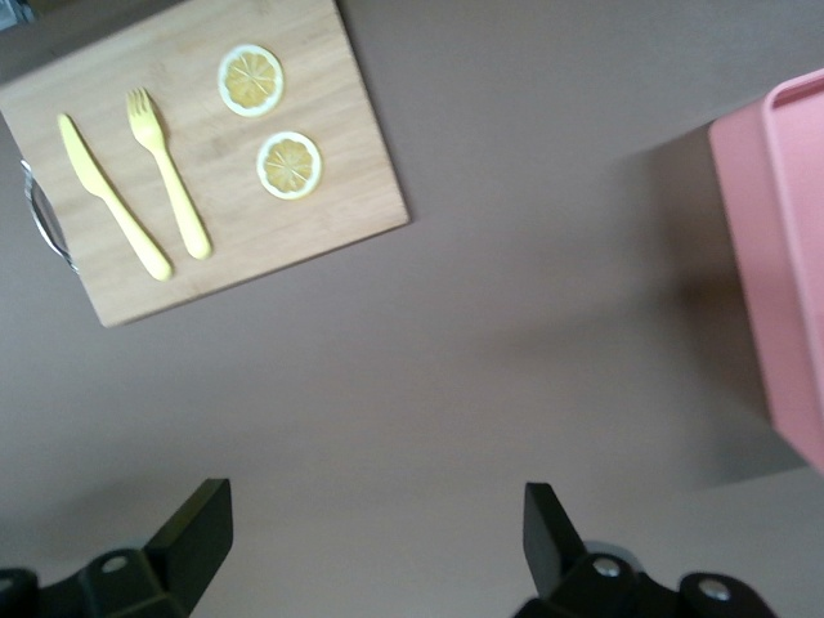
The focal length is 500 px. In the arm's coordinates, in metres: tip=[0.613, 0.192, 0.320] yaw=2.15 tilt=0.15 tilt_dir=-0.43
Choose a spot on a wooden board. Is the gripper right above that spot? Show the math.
Wooden board: pixel (170, 54)
Spot straight below the gripper: (442, 308)
Offset right in the image ≈ -0.239 m
Offset up in the image ≈ 0.233 m
Image right, in the arm's axes = (cos(yaw), sin(yaw)) = (cos(2.15), sin(2.15)) = (-0.547, 0.837)
Image up, in the arm's axes = (-sin(yaw), cos(yaw)) = (-0.837, -0.547)
Move = offset right × image right + offset up × image up = -0.239 × (-0.547, 0.837) + 0.233 × (-0.837, -0.547) = (-0.064, -0.327) m
New position = tip + move = (0.613, 0.192) + (-0.064, -0.327) = (0.549, -0.135) m
Distance to move = √((-0.064)² + (-0.327)²) = 0.333 m
Lined up (within 0.02 m)? 0.333 ≥ 0.02, so no
